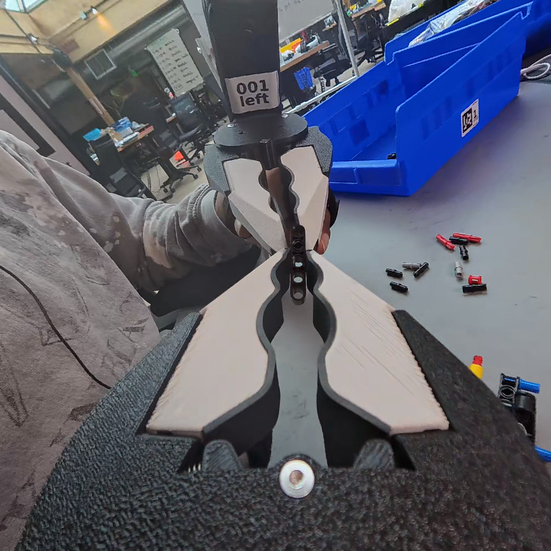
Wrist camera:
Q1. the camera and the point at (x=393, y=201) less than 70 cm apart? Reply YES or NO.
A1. YES

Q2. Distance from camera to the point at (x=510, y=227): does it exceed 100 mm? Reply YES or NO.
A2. YES

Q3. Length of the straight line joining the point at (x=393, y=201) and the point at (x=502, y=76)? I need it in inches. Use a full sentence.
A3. From the point at (x=393, y=201) to the point at (x=502, y=76) it is 8.8 in.

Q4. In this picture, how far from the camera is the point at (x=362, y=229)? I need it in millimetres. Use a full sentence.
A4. The estimated depth of the point at (x=362, y=229) from the camera is 352 mm.

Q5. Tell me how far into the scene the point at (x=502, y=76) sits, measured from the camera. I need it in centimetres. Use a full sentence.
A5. The point at (x=502, y=76) has a depth from the camera of 37.5 cm.

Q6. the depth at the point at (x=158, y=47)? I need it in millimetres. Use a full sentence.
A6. The camera is separated from the point at (x=158, y=47) by 2102 mm.

